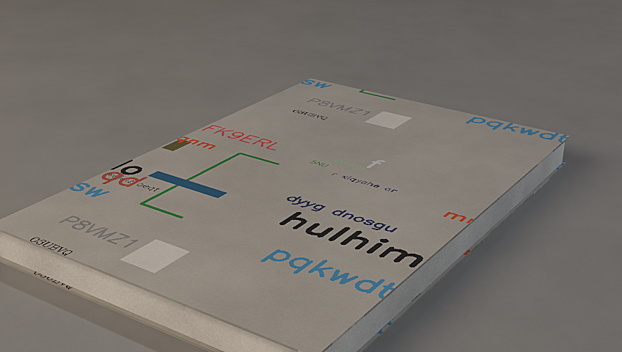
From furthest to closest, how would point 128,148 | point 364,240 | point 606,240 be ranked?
point 128,148 → point 606,240 → point 364,240

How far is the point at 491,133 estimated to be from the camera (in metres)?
0.481

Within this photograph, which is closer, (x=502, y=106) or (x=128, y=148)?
(x=128, y=148)

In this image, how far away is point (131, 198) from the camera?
15.95 inches

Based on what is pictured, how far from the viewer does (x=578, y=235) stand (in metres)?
0.413

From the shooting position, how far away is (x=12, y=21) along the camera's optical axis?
28.83 inches

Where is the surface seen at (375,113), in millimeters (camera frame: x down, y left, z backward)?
(-34, -35, -506)

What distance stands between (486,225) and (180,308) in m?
0.149

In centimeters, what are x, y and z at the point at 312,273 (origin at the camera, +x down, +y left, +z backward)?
(3.7, 0.0, -34.8)

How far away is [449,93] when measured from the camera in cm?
58.7

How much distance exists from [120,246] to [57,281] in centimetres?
3.0

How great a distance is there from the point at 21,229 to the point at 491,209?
0.657ft

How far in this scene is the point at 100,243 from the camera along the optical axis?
1.206 ft

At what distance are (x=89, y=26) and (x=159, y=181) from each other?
338 mm

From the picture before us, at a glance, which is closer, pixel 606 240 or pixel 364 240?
pixel 364 240

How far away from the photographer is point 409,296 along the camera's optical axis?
1.169 ft

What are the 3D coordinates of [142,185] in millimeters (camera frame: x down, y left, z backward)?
(4, 76, -417)

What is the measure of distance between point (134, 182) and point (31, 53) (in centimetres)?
27.7

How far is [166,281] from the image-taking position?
1.118 feet

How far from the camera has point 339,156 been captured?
451 mm

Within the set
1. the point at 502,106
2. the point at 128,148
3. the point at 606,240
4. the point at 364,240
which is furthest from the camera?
the point at 502,106
